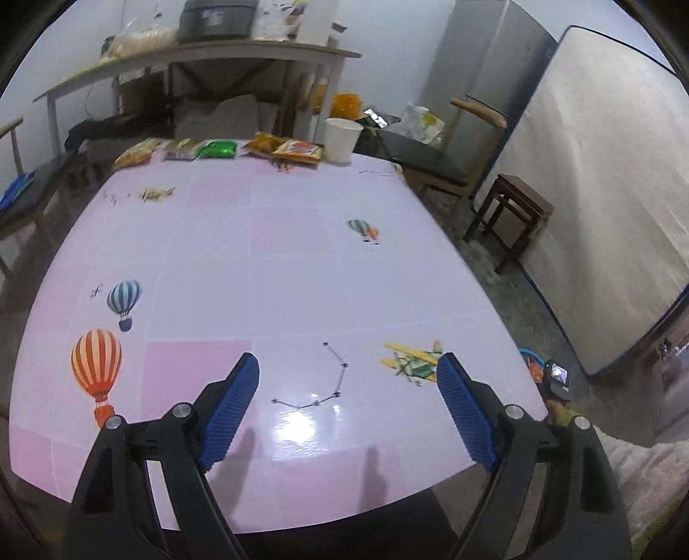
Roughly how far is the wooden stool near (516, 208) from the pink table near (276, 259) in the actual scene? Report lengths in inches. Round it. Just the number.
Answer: 52
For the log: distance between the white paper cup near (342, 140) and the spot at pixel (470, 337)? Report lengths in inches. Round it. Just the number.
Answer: 16
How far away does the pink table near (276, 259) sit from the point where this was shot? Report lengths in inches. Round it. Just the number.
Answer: 11
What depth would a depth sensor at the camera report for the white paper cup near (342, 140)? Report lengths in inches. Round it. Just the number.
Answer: 18
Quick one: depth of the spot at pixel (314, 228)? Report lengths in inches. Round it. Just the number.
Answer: 13
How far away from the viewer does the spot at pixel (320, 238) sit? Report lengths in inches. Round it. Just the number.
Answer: 12
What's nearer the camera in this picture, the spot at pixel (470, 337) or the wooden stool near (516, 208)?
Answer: spot at pixel (470, 337)
